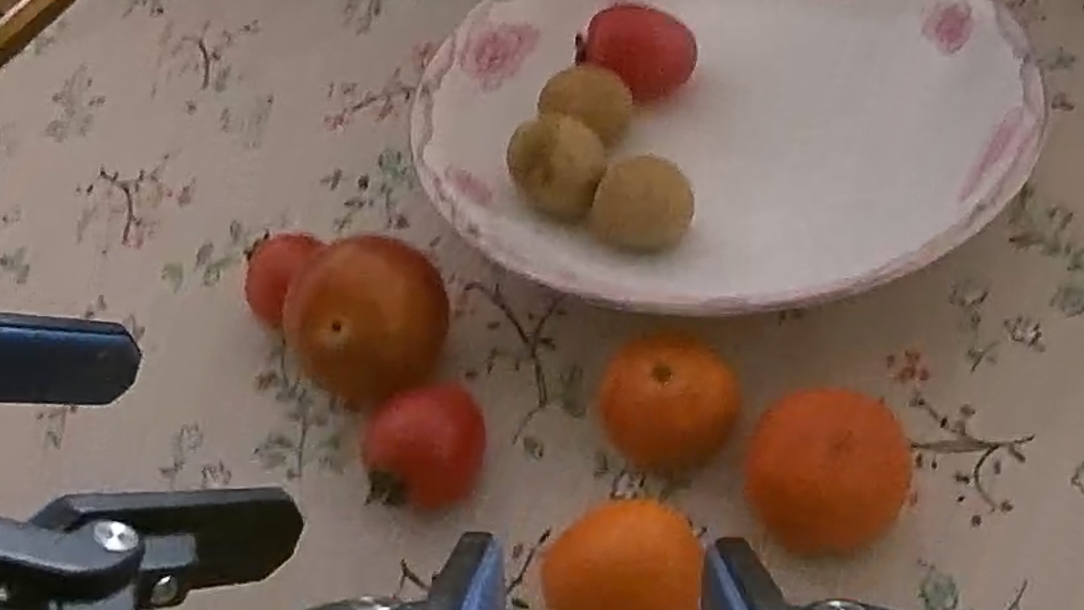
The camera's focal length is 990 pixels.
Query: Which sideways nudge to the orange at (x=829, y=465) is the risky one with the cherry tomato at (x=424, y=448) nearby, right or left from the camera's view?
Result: Left.
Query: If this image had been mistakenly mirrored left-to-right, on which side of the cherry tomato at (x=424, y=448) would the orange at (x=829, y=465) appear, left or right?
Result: Left.
